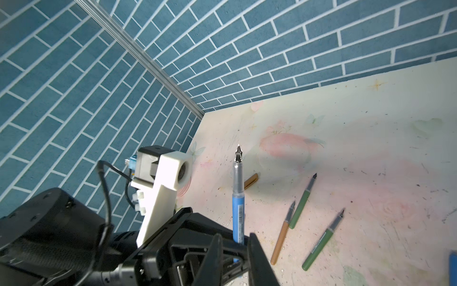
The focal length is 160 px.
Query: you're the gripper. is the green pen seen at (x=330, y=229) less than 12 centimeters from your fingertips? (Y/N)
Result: N.
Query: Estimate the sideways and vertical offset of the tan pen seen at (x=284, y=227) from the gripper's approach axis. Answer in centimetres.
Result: right: 11.0 / down: 19.7
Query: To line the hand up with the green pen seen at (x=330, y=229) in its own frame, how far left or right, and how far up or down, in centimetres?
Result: right: 17.9 / down: 16.4
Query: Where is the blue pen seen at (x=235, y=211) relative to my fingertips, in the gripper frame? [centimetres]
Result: right: 0.4 / down: 2.3 / forward: 4.2
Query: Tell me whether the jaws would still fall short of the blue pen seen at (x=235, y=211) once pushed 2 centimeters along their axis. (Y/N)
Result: Y.
